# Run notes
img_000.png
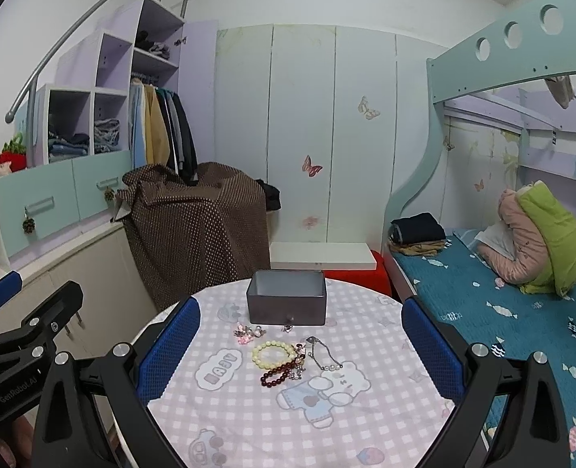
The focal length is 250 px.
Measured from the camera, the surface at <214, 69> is 127.4 centimeters away.
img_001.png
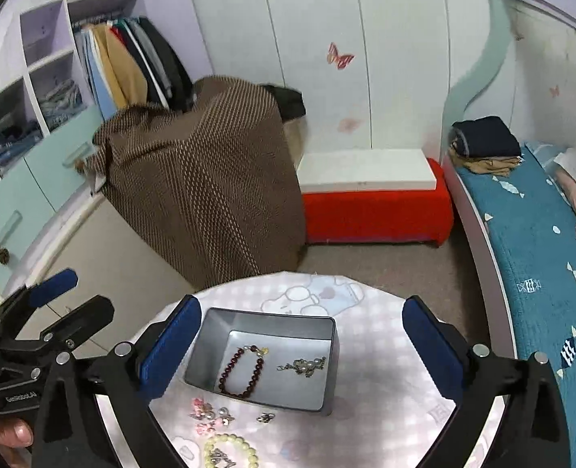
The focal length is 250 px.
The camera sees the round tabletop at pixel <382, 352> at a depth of 24.6 centimeters.
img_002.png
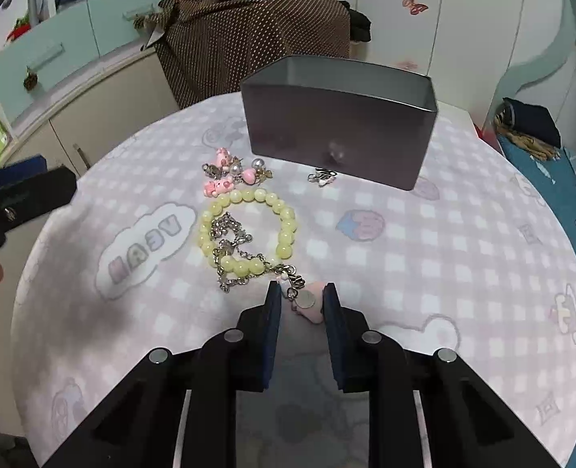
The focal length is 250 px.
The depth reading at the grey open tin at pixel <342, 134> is 16.0 centimeters.
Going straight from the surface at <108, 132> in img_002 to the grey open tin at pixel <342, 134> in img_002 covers 76.7 centimeters.
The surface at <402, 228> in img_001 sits 106.4 centimeters from the camera.
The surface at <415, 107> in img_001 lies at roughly 96.3 centimeters from the camera.
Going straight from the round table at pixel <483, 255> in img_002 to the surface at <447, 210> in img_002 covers 4.4 centimeters.
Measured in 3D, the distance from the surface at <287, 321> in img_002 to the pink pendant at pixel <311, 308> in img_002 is 1.4 centimeters.
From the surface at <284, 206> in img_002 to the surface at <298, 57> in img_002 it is 16.0 centimeters.
